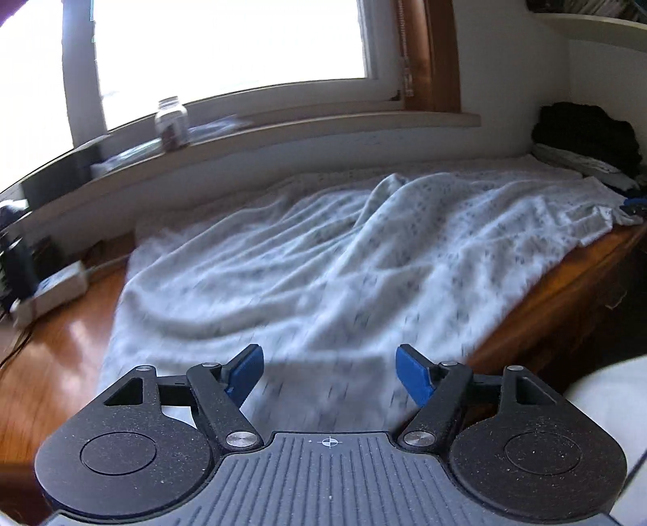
Input: Distance of the point at column 409, row 360 from the lens?
Options: 371 millimeters | 121 millimeters | 176 millimeters | 255 millimeters
Output: 121 millimeters
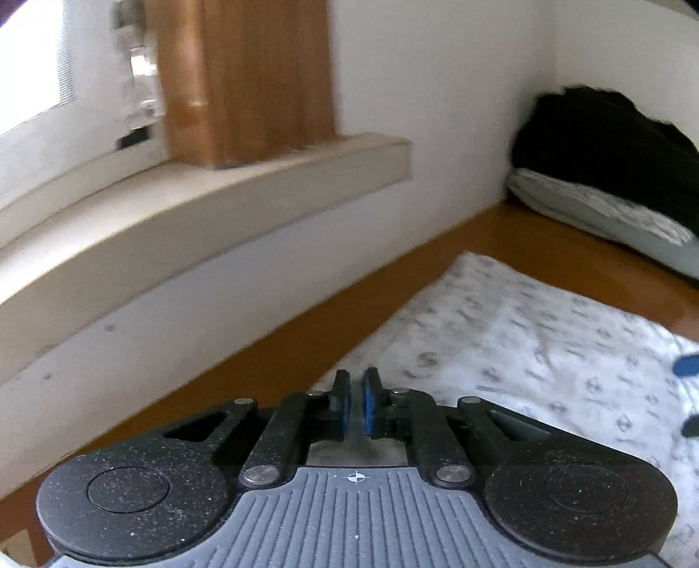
Input: Distance of the point at column 494, row 447 from the lens?
Options: 21 millimeters | 12 millimeters | 68 millimeters | 38 millimeters
Output: 68 millimeters
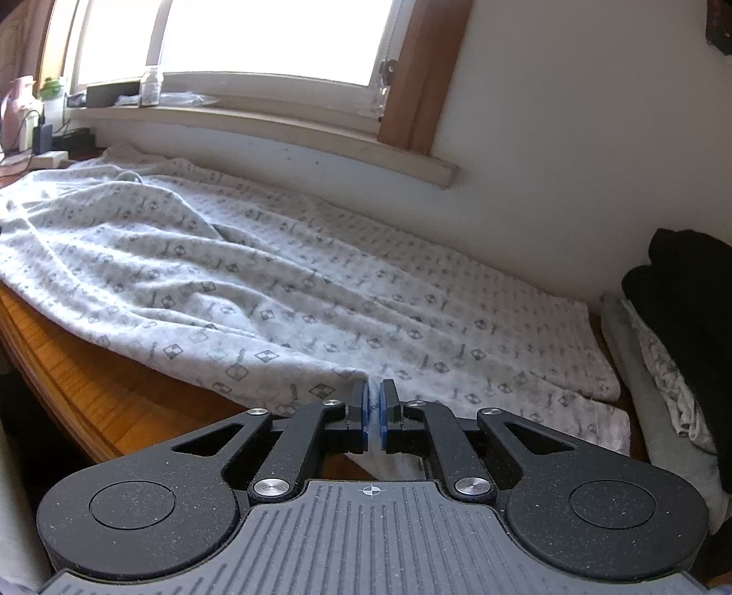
Input: Distance of the point at column 606, row 109 from the lens?
Options: 411 millimeters | 286 millimeters | 139 millimeters | 200 millimeters
Output: 286 millimeters
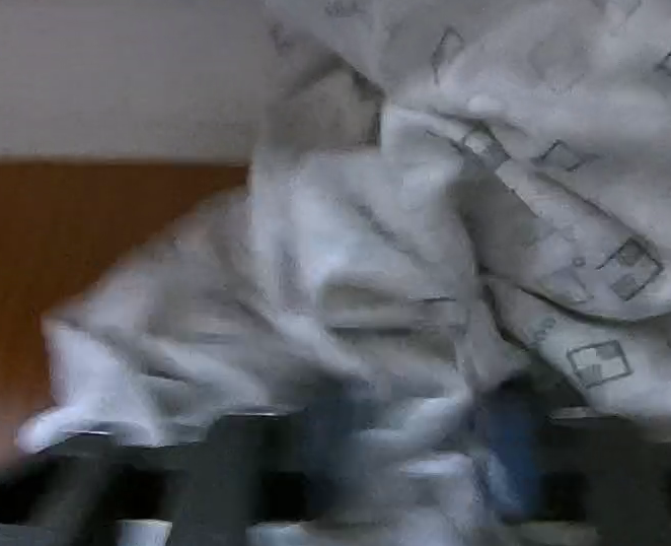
Input: Distance of the point at column 601, row 293 from the lens?
Options: 189 millimeters | 130 millimeters
Output: 130 millimeters
